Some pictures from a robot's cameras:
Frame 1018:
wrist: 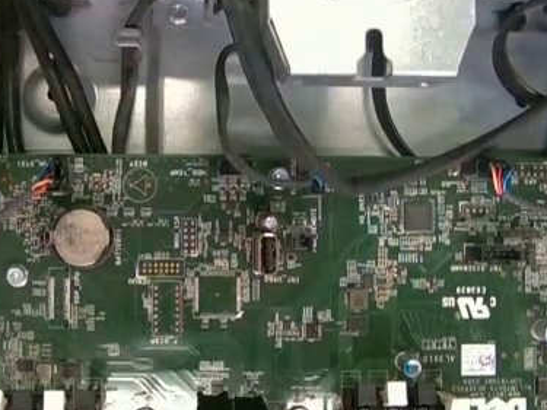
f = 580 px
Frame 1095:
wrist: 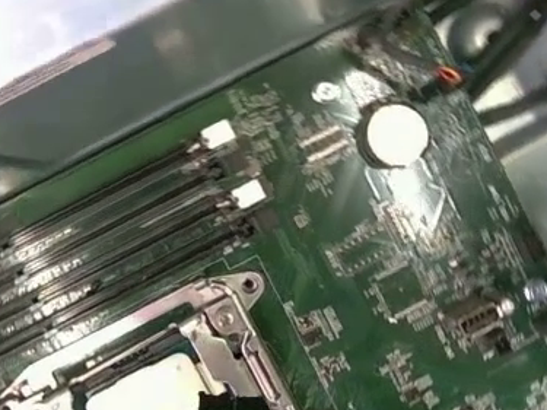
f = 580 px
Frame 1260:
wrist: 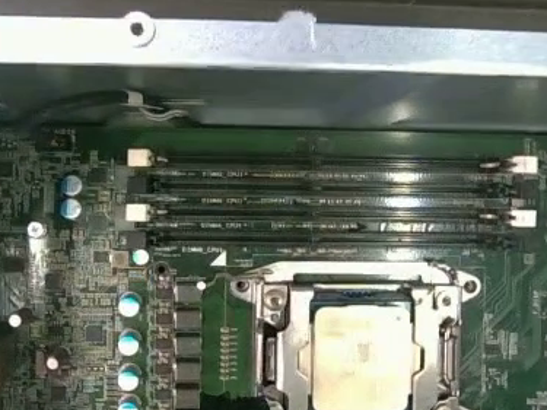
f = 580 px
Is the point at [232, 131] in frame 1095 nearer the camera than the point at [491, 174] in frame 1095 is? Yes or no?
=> Yes.
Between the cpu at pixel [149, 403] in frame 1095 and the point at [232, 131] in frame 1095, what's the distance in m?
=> 0.093 m.
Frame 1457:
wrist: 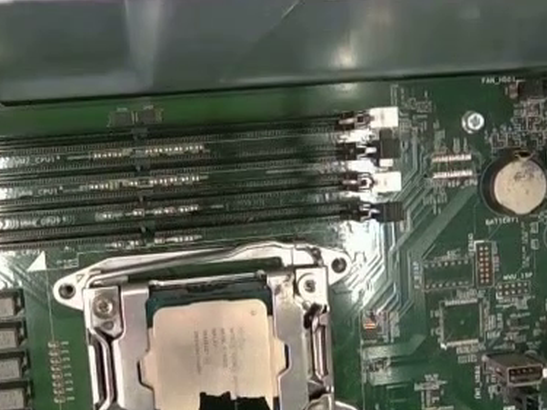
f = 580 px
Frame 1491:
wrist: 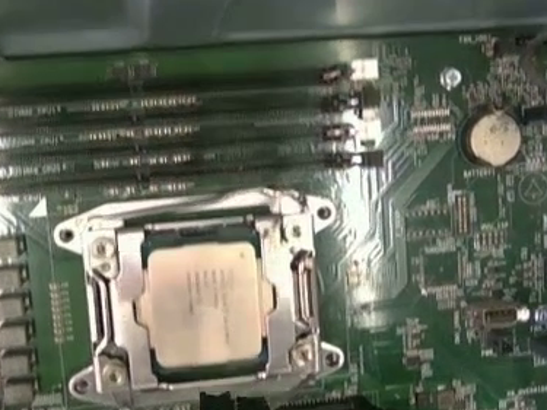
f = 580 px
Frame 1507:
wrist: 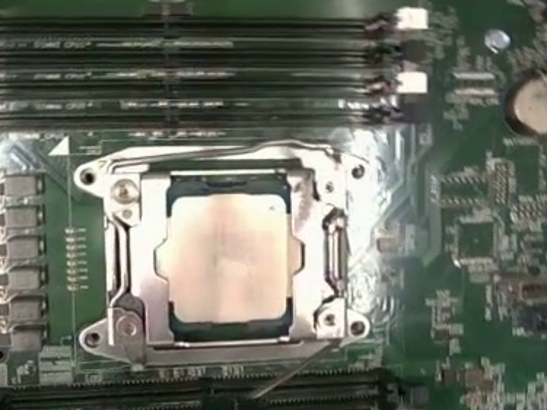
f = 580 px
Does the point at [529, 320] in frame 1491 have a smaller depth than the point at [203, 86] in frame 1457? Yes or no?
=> No.
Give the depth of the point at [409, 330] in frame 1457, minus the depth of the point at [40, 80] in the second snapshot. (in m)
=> 0.131 m.
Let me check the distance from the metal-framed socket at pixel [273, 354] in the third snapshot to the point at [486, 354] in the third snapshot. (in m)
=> 0.091 m.
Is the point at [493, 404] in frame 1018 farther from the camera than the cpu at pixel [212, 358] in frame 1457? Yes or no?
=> Yes.
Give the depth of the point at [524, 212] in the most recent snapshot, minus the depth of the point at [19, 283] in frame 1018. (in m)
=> 0.030 m.
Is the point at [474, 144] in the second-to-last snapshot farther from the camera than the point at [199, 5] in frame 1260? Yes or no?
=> Yes.
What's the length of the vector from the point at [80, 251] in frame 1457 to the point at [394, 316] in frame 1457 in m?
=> 0.115 m.
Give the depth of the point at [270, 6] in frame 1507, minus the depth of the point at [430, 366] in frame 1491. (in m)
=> -0.037 m.
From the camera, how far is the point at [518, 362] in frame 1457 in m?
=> 0.218 m.
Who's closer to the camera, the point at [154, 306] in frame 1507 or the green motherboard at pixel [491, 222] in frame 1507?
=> The point at [154, 306] in frame 1507.
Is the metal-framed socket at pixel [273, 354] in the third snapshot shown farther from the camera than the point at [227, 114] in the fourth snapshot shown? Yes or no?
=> Yes.
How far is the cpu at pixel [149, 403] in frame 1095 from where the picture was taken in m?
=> 0.187 m.
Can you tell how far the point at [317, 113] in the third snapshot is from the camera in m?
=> 0.210 m.
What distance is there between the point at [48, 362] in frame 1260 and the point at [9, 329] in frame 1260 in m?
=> 0.022 m.
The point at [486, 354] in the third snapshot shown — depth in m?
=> 0.255 m.
